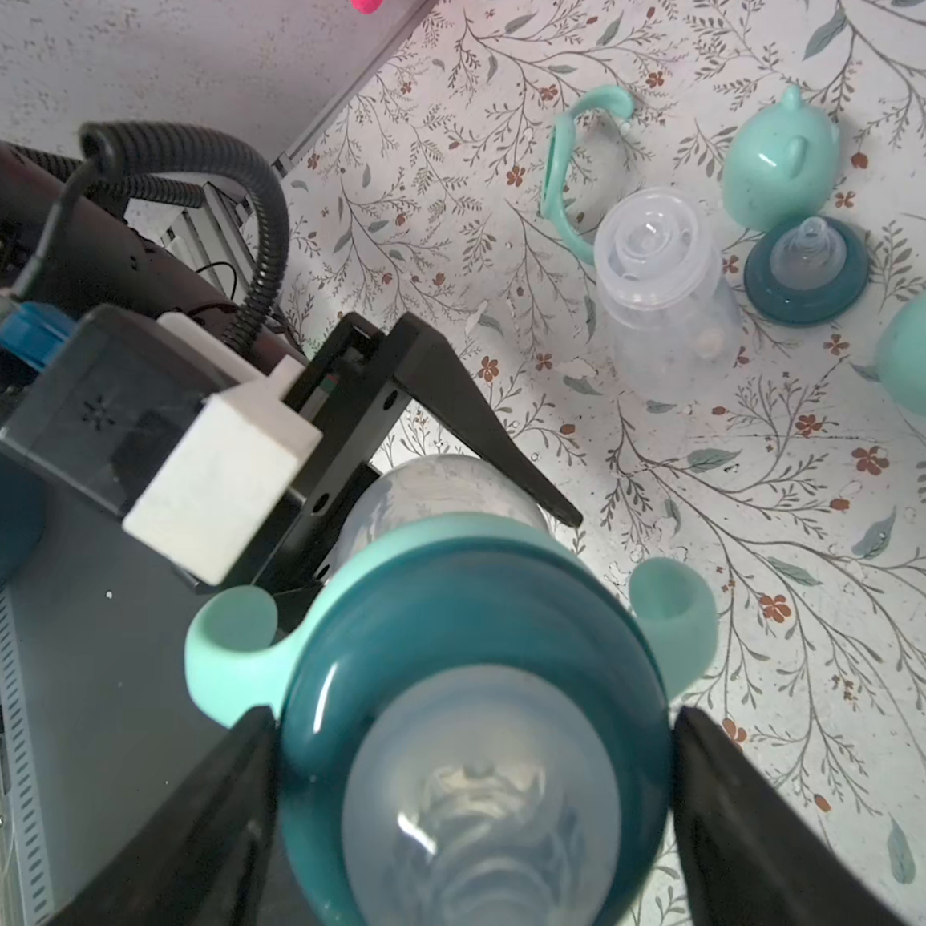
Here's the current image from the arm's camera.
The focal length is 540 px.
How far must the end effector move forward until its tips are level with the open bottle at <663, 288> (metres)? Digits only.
0.18

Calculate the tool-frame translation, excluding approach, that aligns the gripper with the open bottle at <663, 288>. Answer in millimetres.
right: 83, up: 35

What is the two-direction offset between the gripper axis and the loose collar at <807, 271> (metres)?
right: 0.20, up: 0.03

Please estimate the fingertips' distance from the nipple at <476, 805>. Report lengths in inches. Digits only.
1

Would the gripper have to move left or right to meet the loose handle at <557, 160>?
right

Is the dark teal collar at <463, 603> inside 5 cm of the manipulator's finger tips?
Yes.

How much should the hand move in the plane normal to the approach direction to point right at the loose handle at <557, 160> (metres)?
right: 0.05, up: 0.08

